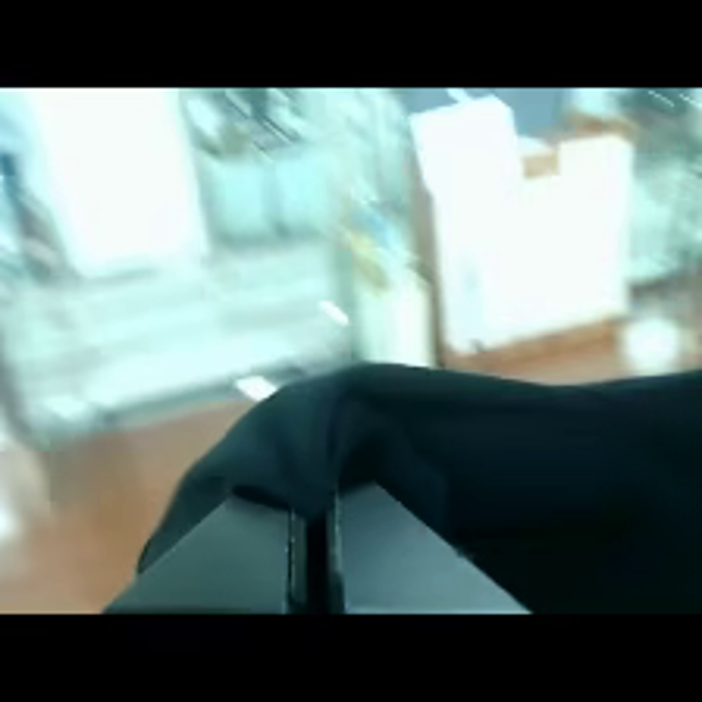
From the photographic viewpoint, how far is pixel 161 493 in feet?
4.309

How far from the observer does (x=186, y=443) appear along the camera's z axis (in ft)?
4.783
